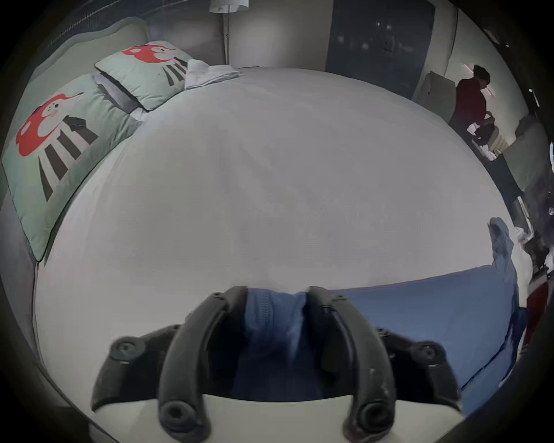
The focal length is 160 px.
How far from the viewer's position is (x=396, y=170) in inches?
7.43

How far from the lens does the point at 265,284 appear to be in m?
0.116

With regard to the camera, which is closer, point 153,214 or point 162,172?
point 153,214

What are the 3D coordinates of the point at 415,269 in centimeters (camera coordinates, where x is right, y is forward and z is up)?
(13.5, 11.9, -4.6)

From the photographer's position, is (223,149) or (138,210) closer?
(138,210)

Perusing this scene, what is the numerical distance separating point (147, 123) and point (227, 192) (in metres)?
0.373

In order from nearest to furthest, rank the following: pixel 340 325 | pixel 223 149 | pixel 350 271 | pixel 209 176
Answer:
pixel 340 325 → pixel 350 271 → pixel 209 176 → pixel 223 149

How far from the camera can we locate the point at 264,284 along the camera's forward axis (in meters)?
0.115

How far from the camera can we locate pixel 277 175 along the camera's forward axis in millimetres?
171

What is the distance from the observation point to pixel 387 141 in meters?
0.230

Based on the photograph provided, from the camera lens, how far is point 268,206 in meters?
0.150

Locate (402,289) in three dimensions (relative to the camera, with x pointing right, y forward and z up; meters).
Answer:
(0.111, 0.111, -0.061)

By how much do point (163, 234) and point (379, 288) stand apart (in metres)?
0.199

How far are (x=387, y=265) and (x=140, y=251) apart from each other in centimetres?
23.2

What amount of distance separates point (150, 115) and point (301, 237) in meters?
0.528

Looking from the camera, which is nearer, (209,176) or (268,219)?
(268,219)

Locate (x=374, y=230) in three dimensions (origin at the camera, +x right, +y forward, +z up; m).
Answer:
(0.093, 0.139, -0.008)

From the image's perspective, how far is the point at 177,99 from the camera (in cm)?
35.7

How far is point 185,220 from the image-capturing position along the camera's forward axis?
14.1 centimetres

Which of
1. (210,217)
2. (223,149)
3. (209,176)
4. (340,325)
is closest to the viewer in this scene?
(340,325)

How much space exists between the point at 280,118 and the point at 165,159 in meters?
0.197

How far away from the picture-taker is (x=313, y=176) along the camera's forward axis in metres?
0.172

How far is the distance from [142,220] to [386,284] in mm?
246
